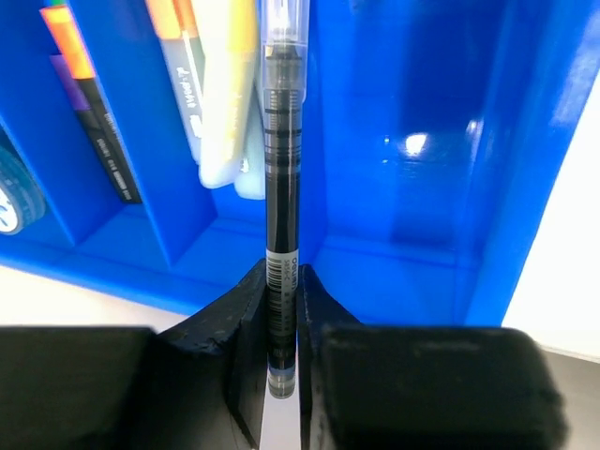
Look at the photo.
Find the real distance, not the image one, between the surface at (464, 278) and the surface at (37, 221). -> 11.2 inches
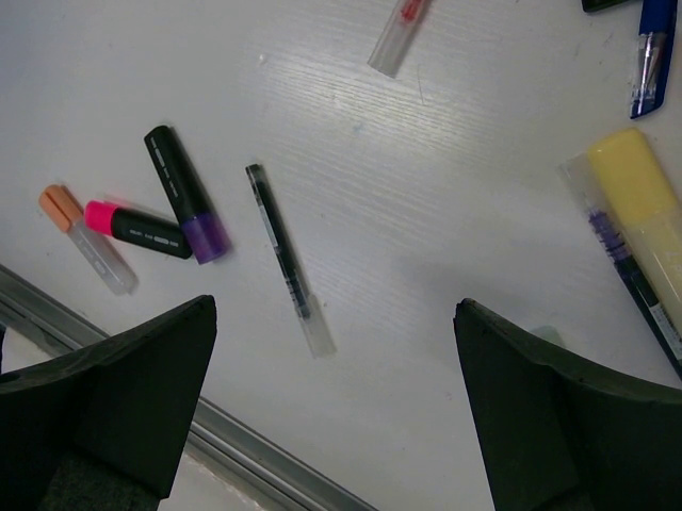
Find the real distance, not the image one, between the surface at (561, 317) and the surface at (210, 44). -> 11.1 inches
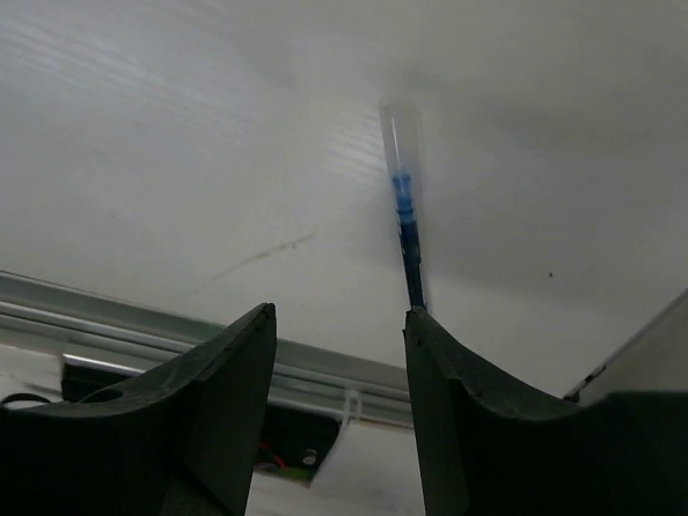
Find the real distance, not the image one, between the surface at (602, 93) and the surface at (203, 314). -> 9.4 inches
